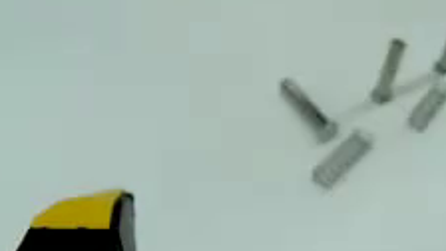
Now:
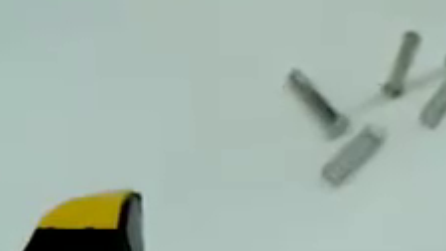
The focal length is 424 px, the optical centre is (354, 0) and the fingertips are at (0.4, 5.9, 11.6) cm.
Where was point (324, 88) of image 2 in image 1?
[314, 95]
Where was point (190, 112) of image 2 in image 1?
[184, 119]
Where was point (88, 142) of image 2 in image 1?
[84, 148]
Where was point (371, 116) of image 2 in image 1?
[359, 121]
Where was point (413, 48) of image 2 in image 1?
[399, 55]
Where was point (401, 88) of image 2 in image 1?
[389, 94]
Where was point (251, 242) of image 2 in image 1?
[244, 243]
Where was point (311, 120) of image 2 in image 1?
[302, 126]
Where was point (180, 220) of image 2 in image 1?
[175, 226]
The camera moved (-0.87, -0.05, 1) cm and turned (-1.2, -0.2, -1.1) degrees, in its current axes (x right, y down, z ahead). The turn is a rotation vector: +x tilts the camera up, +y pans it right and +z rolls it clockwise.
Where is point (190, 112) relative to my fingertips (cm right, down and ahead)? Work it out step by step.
Match in image 1: (184, 119)
Lens distortion: too large to triangulate
Depth by eye: about 26.9 cm
Right of the camera: about -11.3 cm
Down from the camera: about 7.7 cm
From the fingertips = (right, down, depth) - fingertips = (-11.3, 7.7, 26.9) - (0.4, 5.9, 11.6) = (-11.7, 1.8, 15.3) cm
Between the fingers? no
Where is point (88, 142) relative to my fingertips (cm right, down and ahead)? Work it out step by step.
Match in image 1: (84, 148)
Lens distortion: too large to triangulate
Depth by eye: about 22.6 cm
Right of the camera: about -17.4 cm
Down from the camera: about 9.3 cm
From the fingertips = (right, down, depth) - fingertips = (-17.4, 9.3, 22.6) - (0.4, 5.9, 11.6) = (-17.8, 3.4, 11.0) cm
Between the fingers? no
